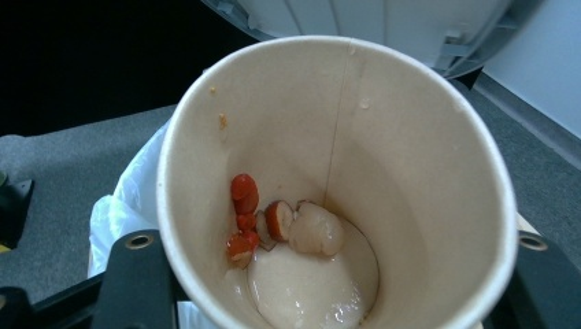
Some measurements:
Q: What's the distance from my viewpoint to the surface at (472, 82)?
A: 133.0 centimeters
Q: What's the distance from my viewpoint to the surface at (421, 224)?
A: 9.7 centimeters
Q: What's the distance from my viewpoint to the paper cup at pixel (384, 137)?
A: 10.9 centimeters
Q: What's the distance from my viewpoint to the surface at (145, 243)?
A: 7.1 centimeters
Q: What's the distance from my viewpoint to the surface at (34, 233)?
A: 109.0 centimeters
